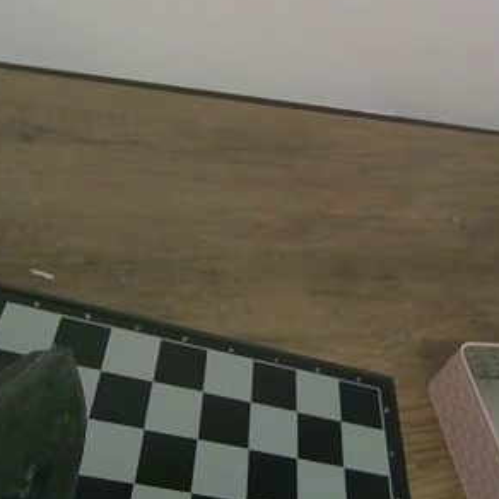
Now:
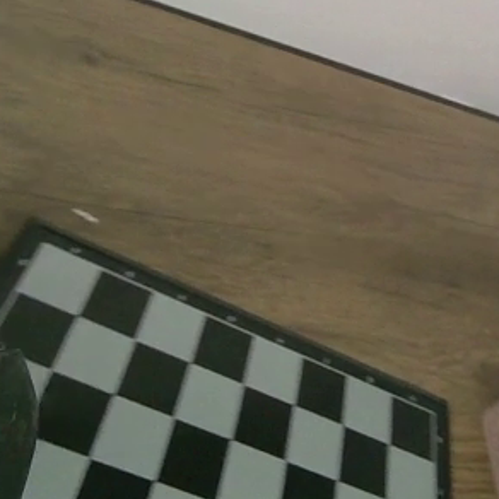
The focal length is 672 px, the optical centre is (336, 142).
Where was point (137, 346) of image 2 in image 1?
[103, 375]
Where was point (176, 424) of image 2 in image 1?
[146, 434]
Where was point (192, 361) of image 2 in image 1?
[154, 380]
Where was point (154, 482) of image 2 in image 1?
[134, 484]
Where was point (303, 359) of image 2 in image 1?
[254, 362]
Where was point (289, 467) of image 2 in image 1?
[252, 453]
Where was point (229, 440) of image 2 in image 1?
[196, 439]
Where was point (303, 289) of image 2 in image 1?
[249, 304]
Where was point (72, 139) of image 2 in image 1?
[20, 209]
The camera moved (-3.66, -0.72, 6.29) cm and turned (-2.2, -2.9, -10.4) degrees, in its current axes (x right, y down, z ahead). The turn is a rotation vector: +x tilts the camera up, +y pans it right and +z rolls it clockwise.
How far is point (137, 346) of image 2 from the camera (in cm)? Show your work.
Match in image 1: (103, 375)
Lens distortion: small
Corrected for the turn = (103, 375) rotated by (2.2, 2.9, 10.4) degrees = (108, 302)
Shift in y = 302 - 346 = -44 px
Pixels from centre = 302 - 142 = 160 px
Depth = (focal length * move down - pixels from centre * move ahead) / shift = (672 * (-0.72) - 160 * 6.29) / (-44) = (-483.84 - 1006.4) / (-44) = -1490.24 / (-44) = 33.9 cm
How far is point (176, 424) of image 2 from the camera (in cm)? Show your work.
Match in image 1: (146, 434)
Lens distortion: small
Corrected for the turn = (146, 434) rotated by (2.2, 2.9, 10.4) degrees = (139, 365)
Shift in y = 365 - 424 = -59 px
Pixels from centre = 365 - 142 = 223 px
Depth = (focal length * move down - pixels from centre * move ahead) / shift = (672 * (-0.72) - 223 * 6.29) / (-59) = (-483.84 - 1402.67) / (-59) = -1886.51 / (-59) = 32.0 cm
